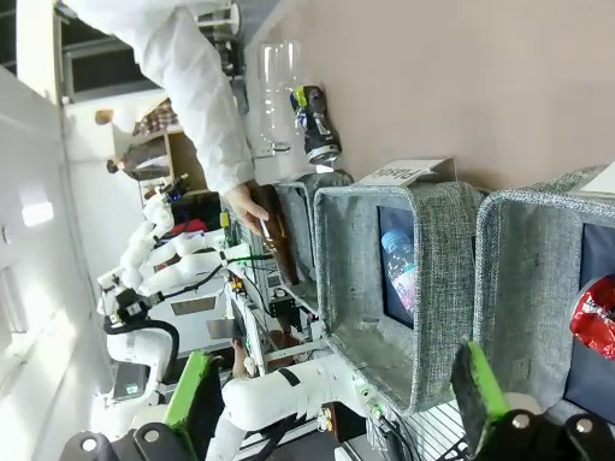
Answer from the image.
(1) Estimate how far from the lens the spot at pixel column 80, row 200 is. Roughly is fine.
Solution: 512cm.
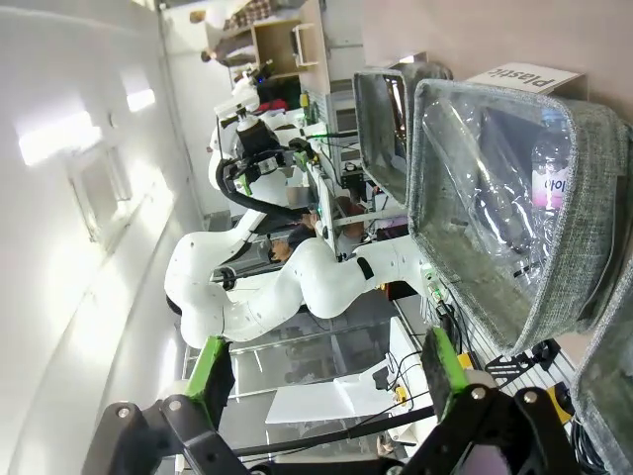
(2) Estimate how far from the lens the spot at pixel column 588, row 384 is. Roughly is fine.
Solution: 21cm.
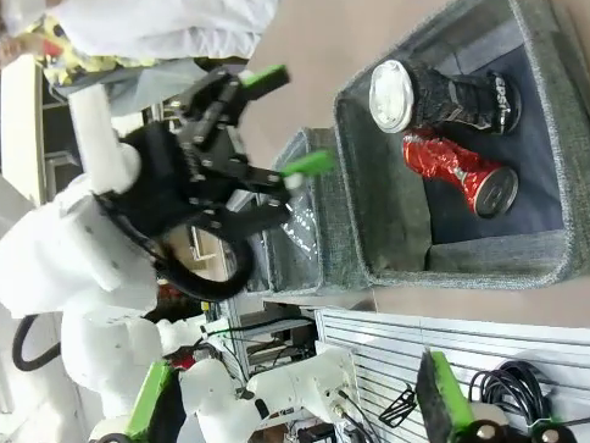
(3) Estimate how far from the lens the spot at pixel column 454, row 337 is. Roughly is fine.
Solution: 69cm.
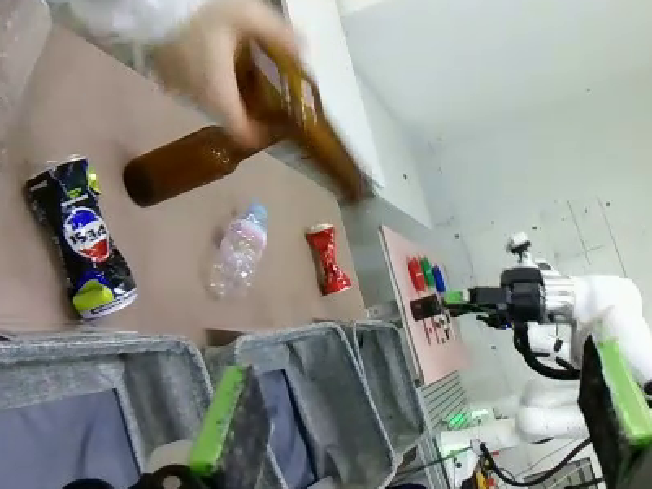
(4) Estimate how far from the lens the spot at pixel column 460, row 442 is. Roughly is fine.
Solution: 208cm.
